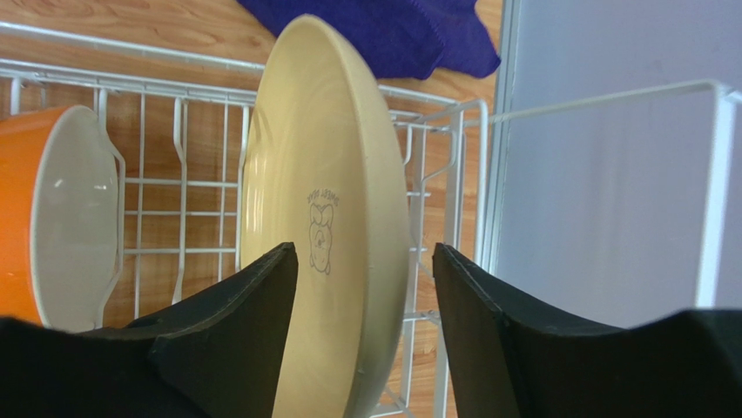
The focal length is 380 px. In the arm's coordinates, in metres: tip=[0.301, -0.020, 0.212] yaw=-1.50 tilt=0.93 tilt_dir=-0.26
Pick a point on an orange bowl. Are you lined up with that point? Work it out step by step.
Orange bowl: pixel (60, 209)
Spot straight below the gripper: (346, 245)
Gap right in the picture ≈ -0.114 m
Gap up in the picture ≈ 0.017 m
Picture right, in the arm's axes = (cos(yaw), sin(yaw)) = (cos(-1.50), sin(-1.50)) = (0.071, -0.997)
Picture up, in the arm's axes = (-sin(yaw), cos(yaw)) = (0.997, 0.071)
Move = gap right · picture right + gap up · picture up = -0.114 · (0.071, -0.997) + 0.017 · (0.997, 0.071) = (0.009, 0.115) m
Goal = tip + move = (0.301, -0.020) + (0.009, 0.115) = (0.310, 0.095) m
Length of the move = √(0.009² + 0.115²) = 0.115 m
Lined up (within 0.02 m)? 0.115 ≥ 0.02, so no
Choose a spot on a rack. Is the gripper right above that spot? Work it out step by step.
Rack: pixel (31, 78)
Spot straight below the gripper: (346, 245)
Gap right in the picture ≈ -0.149 m
Gap up in the picture ≈ 0.089 m
Picture right, in the arm's axes = (cos(yaw), sin(yaw)) = (cos(-1.50), sin(-1.50)) = (0.071, -0.997)
Picture up, in the arm's axes = (-sin(yaw), cos(yaw)) = (0.997, 0.071)
Move = gap right · picture right + gap up · picture up = -0.149 · (0.071, -0.997) + 0.089 · (0.997, 0.071) = (0.078, 0.155) m
Goal = tip + move = (0.301, -0.020) + (0.078, 0.155) = (0.379, 0.135) m
Length of the move = √(0.078² + 0.155²) = 0.174 m
Lined up (within 0.02 m)? 0.174 ≥ 0.02, so no
